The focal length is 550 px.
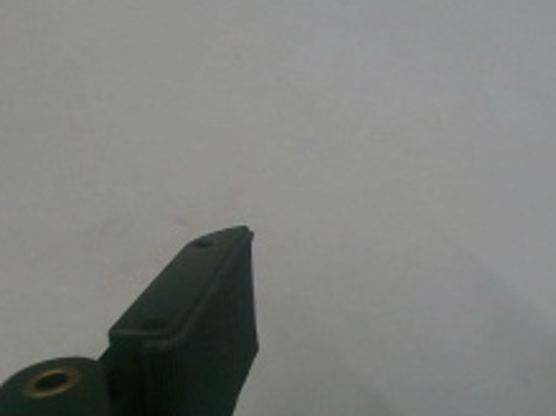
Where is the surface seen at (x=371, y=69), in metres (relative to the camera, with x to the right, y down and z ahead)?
(0.039, -0.057, 0.227)

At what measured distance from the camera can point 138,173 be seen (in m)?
0.191

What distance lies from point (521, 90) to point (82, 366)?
0.205 m

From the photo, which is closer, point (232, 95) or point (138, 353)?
point (138, 353)

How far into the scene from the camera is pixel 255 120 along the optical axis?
208mm

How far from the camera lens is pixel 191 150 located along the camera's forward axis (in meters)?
0.198

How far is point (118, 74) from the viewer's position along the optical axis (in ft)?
0.746

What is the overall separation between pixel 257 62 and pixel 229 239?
6.05 inches

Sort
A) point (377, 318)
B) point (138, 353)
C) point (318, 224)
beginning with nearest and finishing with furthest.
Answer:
point (138, 353)
point (377, 318)
point (318, 224)

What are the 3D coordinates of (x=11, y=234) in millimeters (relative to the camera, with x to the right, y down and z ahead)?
(-77, 8, 175)

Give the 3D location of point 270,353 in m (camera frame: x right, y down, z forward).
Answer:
(-0.002, 0.038, 0.146)

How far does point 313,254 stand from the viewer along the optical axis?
0.166m

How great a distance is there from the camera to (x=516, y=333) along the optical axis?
146 millimetres

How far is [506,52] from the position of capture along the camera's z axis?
0.236m

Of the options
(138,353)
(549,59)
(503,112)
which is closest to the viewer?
(138,353)

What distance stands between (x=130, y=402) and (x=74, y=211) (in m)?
0.124

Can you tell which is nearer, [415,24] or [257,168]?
[257,168]

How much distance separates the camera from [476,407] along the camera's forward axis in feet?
0.435

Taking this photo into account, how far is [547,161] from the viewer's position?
19.0cm

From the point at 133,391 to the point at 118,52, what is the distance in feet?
0.644

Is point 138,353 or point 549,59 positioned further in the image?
point 549,59

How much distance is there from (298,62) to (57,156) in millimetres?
98

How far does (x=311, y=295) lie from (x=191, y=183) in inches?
2.29
